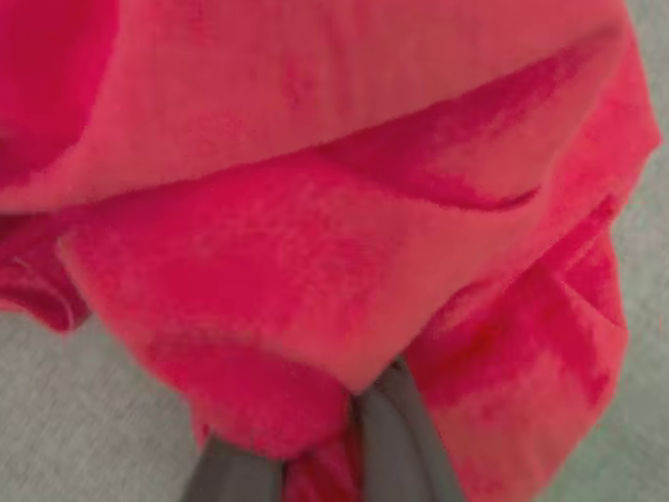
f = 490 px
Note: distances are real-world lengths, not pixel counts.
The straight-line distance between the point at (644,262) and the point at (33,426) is 17.5 cm.
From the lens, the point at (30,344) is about 13.1 cm away.
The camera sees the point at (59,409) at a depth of 13.0 cm.
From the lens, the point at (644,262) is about 14.4 cm away.
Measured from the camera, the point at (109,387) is 13.1 cm away.
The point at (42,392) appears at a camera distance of 13.0 cm.
